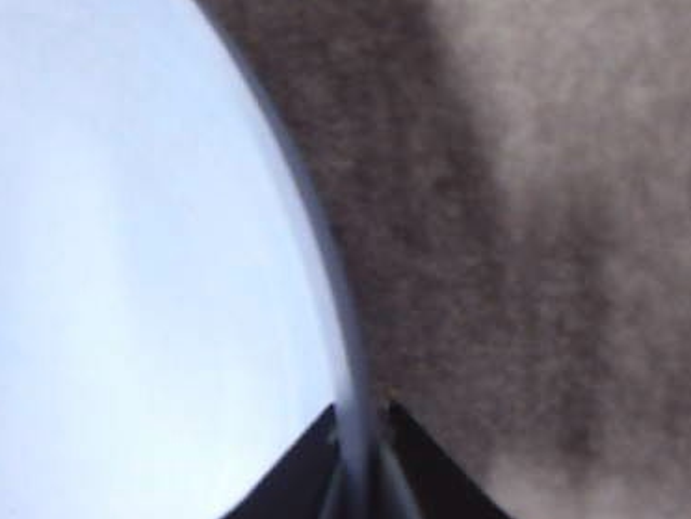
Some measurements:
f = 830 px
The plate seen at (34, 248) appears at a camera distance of 17 cm.
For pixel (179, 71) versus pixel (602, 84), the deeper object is pixel (179, 71).
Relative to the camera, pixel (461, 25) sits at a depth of 13 cm.
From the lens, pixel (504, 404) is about 13 cm away.
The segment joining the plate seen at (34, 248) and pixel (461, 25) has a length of 10 cm.
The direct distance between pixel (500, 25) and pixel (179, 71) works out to 5 cm.
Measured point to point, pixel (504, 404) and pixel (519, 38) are 6 cm apart.
